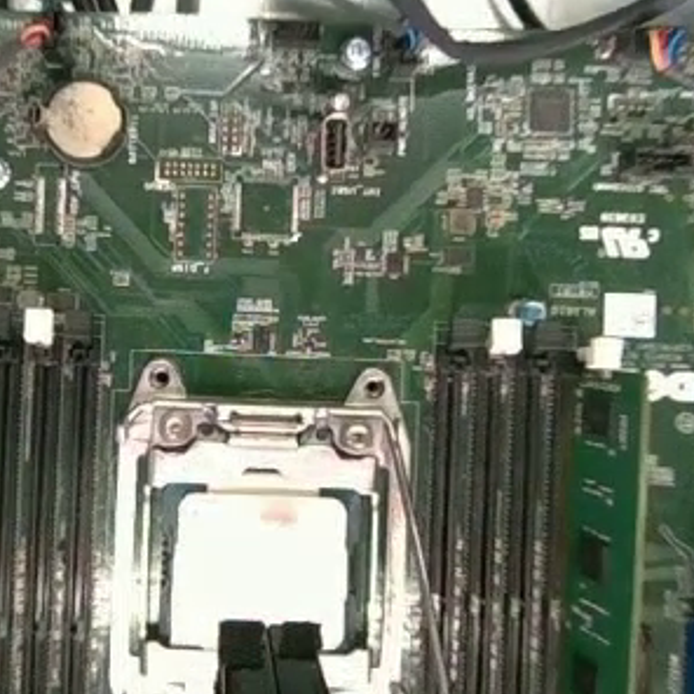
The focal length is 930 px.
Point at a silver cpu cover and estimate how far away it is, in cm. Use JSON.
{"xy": [247, 427], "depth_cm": 23.7}
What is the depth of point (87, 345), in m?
0.23
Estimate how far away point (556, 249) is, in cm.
24.3
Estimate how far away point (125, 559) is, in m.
0.24
